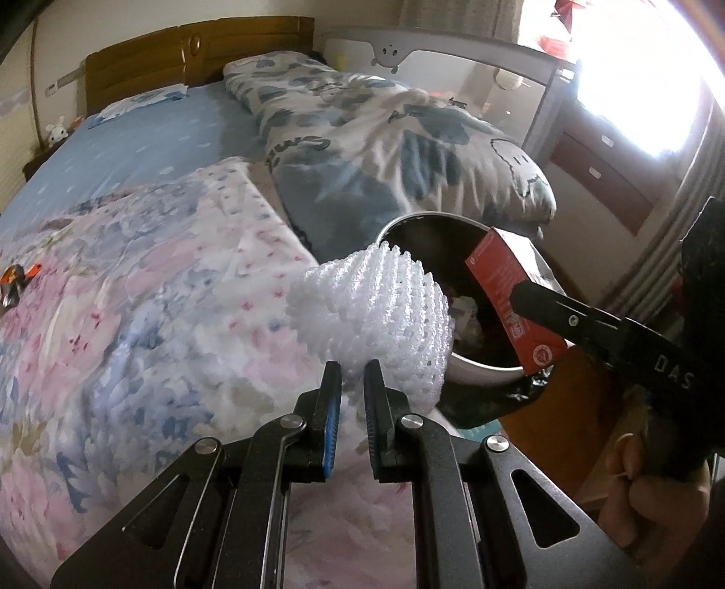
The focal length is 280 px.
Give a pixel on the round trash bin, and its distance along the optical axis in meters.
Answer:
[471,369], 0.184 meters

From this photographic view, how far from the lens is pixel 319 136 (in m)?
0.40

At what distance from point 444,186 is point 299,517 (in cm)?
42.2

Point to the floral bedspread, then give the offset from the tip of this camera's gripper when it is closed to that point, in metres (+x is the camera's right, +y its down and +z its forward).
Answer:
(136,294), offset (-0.192, -0.038, 0.070)

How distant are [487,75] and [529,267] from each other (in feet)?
3.17

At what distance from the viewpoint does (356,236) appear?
1.085ft

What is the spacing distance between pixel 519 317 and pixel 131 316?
28.3cm

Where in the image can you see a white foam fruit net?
[376,313]

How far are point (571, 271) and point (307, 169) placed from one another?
1.58 metres

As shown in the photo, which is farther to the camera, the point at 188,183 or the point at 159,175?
the point at 159,175

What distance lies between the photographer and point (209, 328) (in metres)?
0.19

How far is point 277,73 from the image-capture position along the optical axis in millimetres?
1161

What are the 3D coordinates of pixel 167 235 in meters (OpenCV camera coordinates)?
(-0.197, -0.068, 0.252)

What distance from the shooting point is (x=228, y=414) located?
0.15 m

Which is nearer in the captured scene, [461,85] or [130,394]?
[130,394]

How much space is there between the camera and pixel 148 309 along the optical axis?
192mm

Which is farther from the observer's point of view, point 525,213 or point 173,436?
point 525,213

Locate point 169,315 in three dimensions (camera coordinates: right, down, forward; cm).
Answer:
(-14.5, 1.4, 19.2)

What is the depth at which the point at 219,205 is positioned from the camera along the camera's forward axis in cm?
29.3

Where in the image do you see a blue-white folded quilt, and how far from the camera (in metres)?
[385, 149], 0.390 metres

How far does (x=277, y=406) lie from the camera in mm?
163
